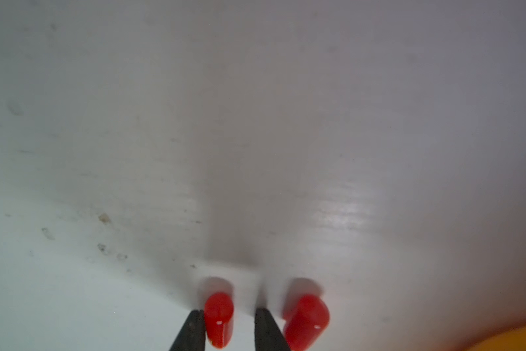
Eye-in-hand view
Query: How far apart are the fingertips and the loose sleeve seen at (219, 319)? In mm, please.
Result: 10
